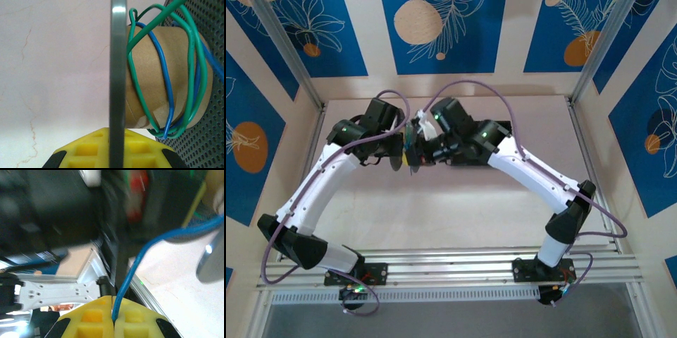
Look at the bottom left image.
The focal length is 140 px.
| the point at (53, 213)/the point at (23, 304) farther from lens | point at (23, 304) |
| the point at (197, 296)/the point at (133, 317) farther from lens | point at (197, 296) |
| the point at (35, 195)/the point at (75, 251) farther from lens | point at (75, 251) |
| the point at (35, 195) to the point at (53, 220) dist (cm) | 1.4 |
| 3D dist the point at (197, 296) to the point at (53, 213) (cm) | 38.3 |
